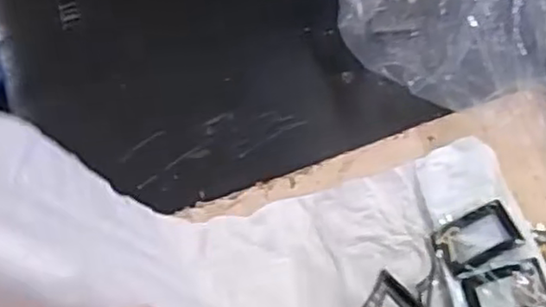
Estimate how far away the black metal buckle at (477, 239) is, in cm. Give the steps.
Edge pixels: (434, 258), (513, 218)
Real span ≈ 4.6 cm
Span in pixels = √((513 − 434)² + (258 − 218)²) = 89 px
Focal length ≈ 670 px
Depth = focal length × real span ÷ span in pixels = 670 × 4.6 ÷ 89 = 34.6 cm
